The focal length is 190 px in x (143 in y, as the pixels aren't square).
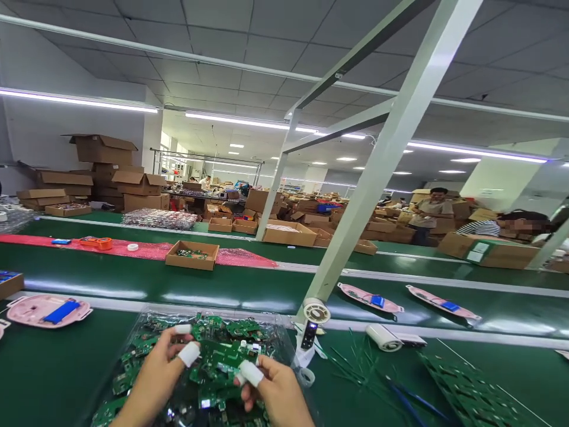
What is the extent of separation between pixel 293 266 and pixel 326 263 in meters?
0.512

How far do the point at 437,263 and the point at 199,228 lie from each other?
7.465 feet

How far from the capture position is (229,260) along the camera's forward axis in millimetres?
877

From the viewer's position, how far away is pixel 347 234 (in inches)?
20.35

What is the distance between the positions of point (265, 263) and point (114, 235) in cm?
99.6

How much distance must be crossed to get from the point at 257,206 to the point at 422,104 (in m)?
2.787

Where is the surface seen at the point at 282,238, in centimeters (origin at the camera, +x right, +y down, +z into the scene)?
(-2.7, 21.7, 129.6)

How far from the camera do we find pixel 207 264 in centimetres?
74.1

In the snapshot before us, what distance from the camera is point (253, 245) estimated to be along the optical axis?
122.9 cm

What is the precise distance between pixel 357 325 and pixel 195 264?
611mm

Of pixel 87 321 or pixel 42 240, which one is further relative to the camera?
pixel 42 240

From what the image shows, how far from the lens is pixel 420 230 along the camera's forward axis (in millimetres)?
5753

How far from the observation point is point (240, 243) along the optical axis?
1203 millimetres

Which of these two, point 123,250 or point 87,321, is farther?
point 123,250

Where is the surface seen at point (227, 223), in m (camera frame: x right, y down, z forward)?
(-0.470, 0.106, 1.493)

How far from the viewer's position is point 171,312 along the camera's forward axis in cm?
44.3

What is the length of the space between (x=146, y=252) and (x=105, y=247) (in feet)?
0.634

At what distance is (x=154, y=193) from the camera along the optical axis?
2.219 m

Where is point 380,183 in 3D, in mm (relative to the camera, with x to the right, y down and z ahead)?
(190, -85, 487)

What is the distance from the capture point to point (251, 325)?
0.470 m
